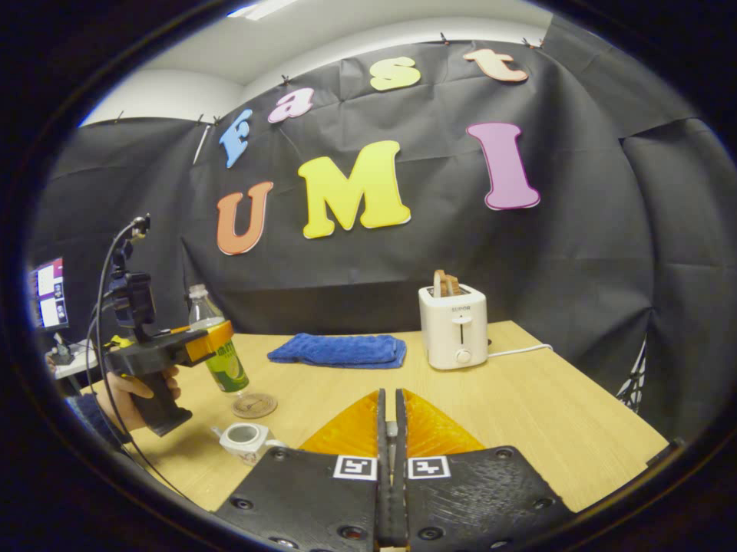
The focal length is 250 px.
Operator: Do you have the coaster in sight? True or false?
Robot: True
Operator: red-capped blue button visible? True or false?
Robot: False
Operator: Looking at this photo, what's the depth of the folded blue cloth? Give it in millimeters. Roughly is fine. Write numbers in words.
Robot: Five hundred eighty-one millimetres
Operator: I want to know how far pixel (x=342, y=256) is from the camera. Give it in millimeters. Roughly is fine. Write numbers in words.
Robot: Seven hundred twenty-five millimetres
Operator: Estimate the camera's range to pixel (x=519, y=437). Give it in millimeters. Roughly is fine. Write numbers in words.
Robot: One hundred ninety-one millimetres
